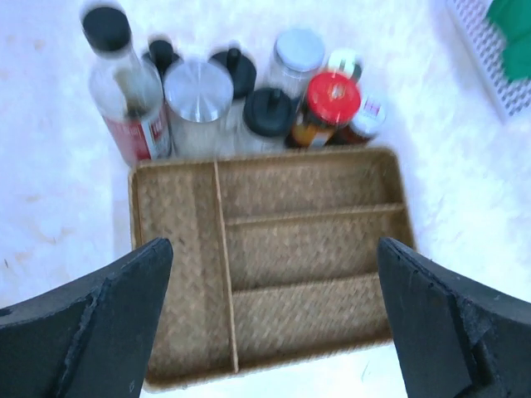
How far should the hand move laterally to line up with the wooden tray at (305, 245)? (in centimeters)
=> right 4.5 cm
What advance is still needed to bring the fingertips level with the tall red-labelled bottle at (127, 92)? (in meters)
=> 0.190 m
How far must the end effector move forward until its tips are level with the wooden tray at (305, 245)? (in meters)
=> 0.194 m
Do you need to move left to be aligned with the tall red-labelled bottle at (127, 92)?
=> yep
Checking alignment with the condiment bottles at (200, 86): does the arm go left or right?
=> left
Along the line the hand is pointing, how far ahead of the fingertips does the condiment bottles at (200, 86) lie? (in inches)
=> 9.3 in
